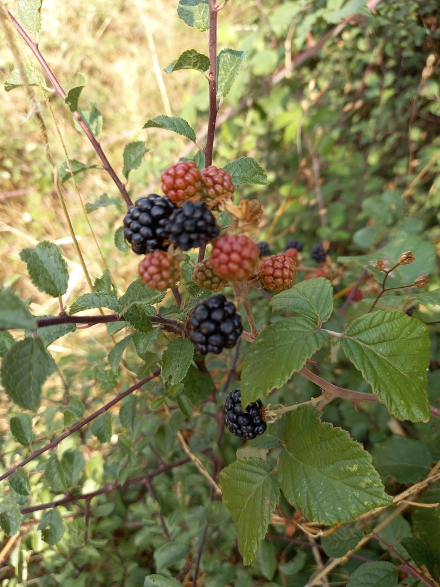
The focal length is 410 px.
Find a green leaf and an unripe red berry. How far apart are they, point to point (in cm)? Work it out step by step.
Green leaf: pixel (326, 471), depth ≈ 13.3 cm
Unripe red berry: pixel (235, 257), depth ≈ 10.6 cm
Gap across the image ≈ 7.4 cm
Depth gap = 13.3 - 10.6 = 2.7 cm
Straight-line distance = sqrt(gap across the image^2 + depth gap^2) = sqrt(7.4^2 + 2.7^2) = 7.9 cm
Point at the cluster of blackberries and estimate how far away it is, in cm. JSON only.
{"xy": [167, 224], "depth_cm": 11.1}
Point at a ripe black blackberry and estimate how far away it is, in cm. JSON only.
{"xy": [148, 223], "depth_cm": 11.9}
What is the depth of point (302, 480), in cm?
13.8
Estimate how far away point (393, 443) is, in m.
0.190
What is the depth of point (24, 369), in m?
0.110
